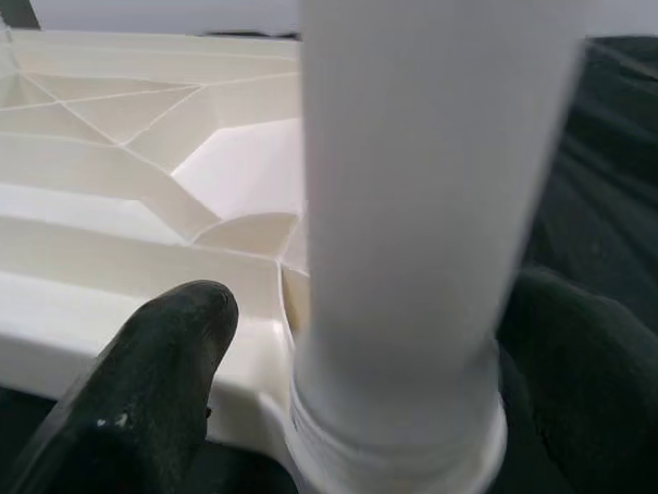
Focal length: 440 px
Are the camera and the surface at column 524, row 288 separated by more than 5 inches? True or false?
False.
Estimate how far from the lens the surface at column 389, row 371 is. (in inches)
2.9 inches.
camera to the surface at column 607, row 396 distance pls
(in inches)
2.5 inches.
Please give distance of the surface at column 389, row 371 from the surface at column 497, row 427. (in inches)
1.3 inches.
Tell me the distance from the viewpoint to the surface at column 255, row 471. (in inches)
4.4 inches.
